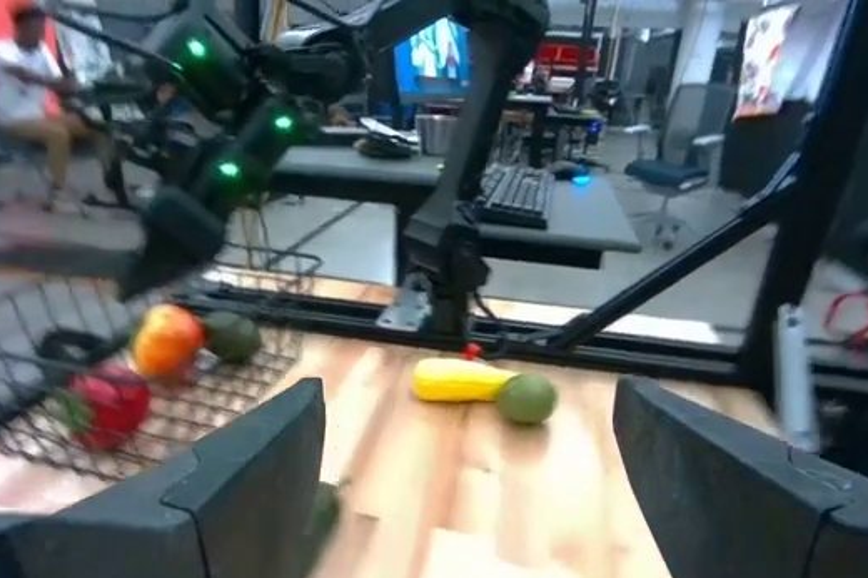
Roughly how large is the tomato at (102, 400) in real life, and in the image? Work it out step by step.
Real size: about 6.7 cm
Opposite edges: (87, 374), (126, 440)
Size in pixels = sqrt((126 - 87)^2 + (440 - 374)^2) = 77 px
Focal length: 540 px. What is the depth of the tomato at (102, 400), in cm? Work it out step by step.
Distance from the camera = focal length * real size / size in pixels = 540 * 6.7 / 77 = 47.0 cm
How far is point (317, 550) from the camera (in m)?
0.376
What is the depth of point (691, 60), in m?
4.442
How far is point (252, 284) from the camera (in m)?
0.797
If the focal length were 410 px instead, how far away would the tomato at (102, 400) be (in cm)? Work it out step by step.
Distance from the camera = focal length * real size / size in pixels = 410 * 6.7 / 77 = 35.7 cm
